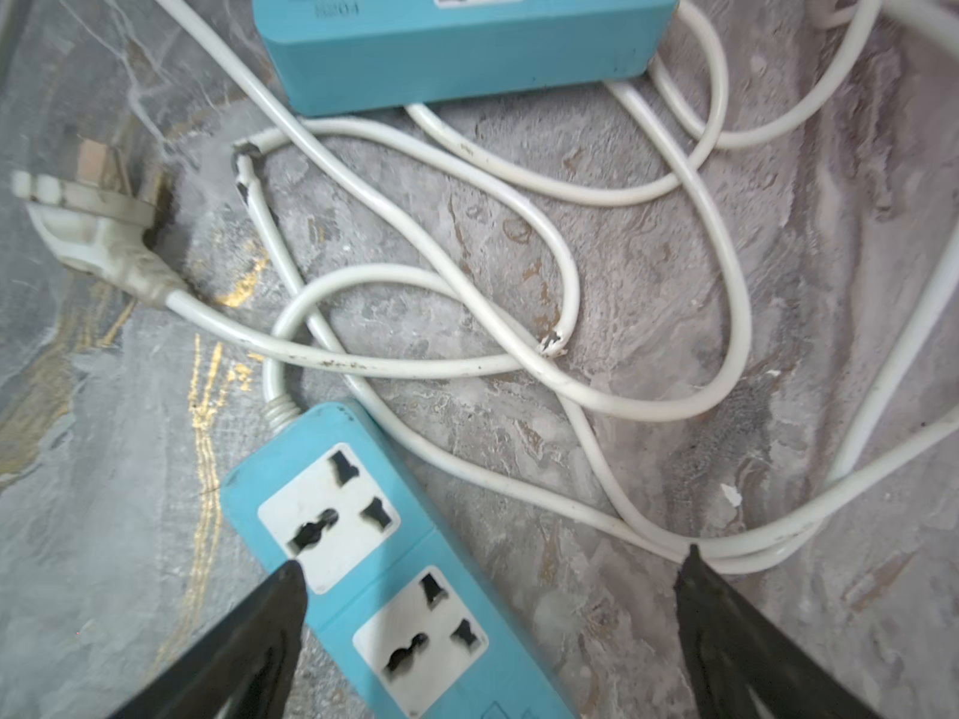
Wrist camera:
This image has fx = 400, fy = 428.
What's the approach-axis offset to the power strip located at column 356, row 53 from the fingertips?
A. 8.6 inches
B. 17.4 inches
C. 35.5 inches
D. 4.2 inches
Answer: D
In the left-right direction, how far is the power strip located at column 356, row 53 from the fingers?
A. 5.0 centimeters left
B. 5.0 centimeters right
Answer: A
